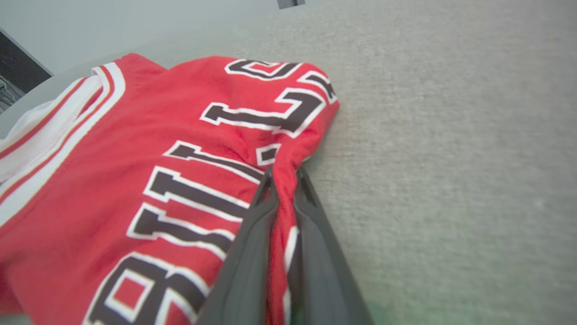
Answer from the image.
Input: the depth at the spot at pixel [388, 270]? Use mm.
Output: 74 mm.
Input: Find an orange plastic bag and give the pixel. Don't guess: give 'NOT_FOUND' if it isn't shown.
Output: NOT_FOUND
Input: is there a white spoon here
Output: No.
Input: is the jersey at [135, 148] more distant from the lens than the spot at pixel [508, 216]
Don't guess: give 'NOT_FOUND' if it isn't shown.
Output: Yes.
